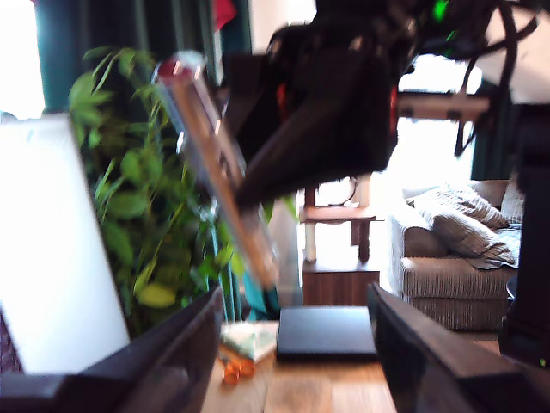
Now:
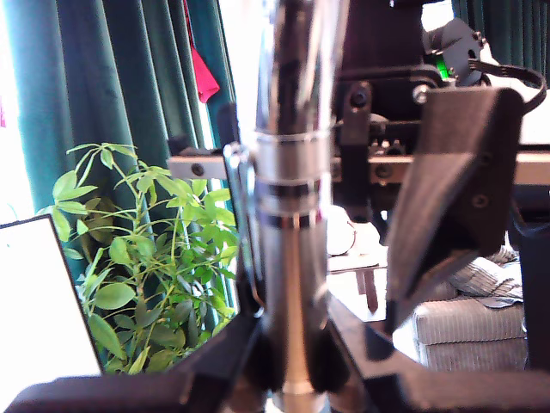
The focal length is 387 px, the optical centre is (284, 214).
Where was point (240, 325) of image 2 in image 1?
on the gripper
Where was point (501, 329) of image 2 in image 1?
[485, 289]
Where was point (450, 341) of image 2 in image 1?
[434, 295]
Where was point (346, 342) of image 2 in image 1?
moved
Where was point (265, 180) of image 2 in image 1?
moved
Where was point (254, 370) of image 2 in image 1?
on the gripper
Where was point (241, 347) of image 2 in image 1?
on the gripper
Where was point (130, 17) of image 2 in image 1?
out of view
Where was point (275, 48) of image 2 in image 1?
out of view
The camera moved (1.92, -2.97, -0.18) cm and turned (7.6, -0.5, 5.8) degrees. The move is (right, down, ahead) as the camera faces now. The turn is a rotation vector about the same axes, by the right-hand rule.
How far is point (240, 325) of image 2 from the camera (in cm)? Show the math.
In image 1: it moves with the camera, so can't triangulate
Depth by eye: about 10.1 cm
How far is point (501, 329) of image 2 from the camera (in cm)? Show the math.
In image 1: (485, 289)
Lens distortion: small
Without the rotation = (485, 289) rotated by (-7.6, 0.5, -5.8) degrees = (505, 322)
Shift in y = 322 - 329 = -7 px, too small to triangulate
Depth by eye: about 199.1 cm
